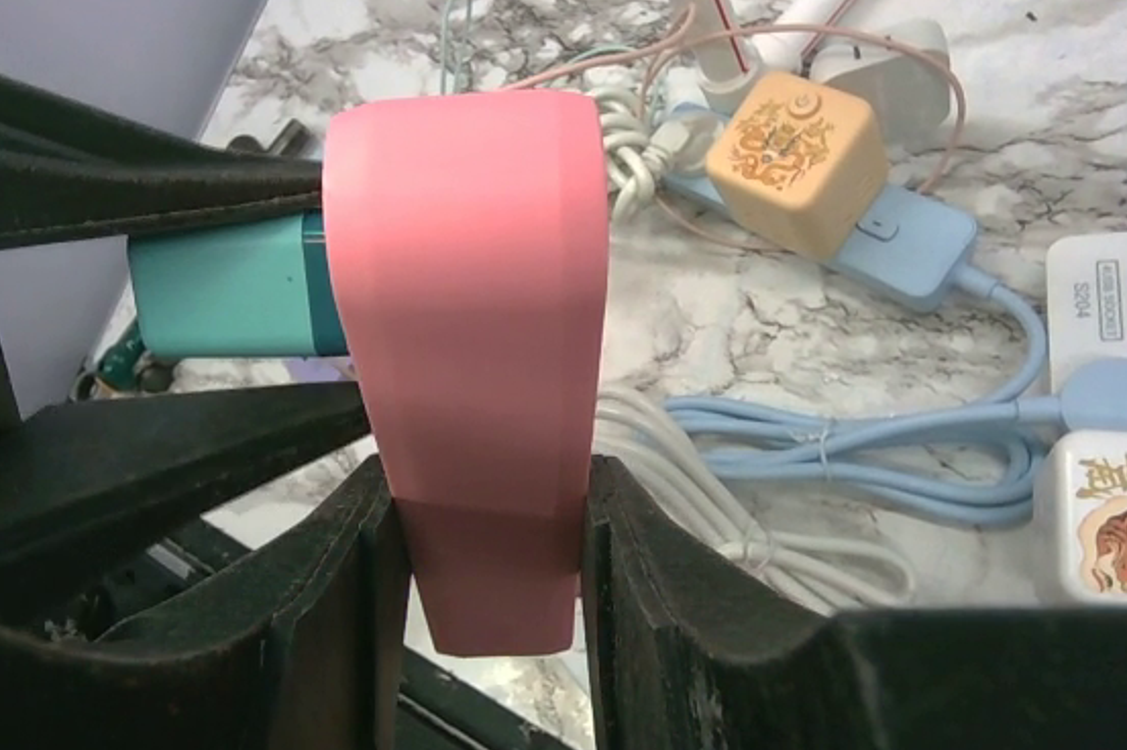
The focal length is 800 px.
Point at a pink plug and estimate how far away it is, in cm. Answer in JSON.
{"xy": [465, 202], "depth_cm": 8.1}
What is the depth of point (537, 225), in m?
0.08
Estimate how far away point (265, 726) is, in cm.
6.6
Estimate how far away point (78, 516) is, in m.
0.13
